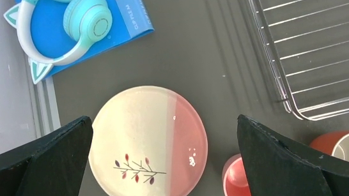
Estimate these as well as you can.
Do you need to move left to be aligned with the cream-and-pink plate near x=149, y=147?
yes
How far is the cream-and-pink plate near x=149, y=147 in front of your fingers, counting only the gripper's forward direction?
12.2 centimetres
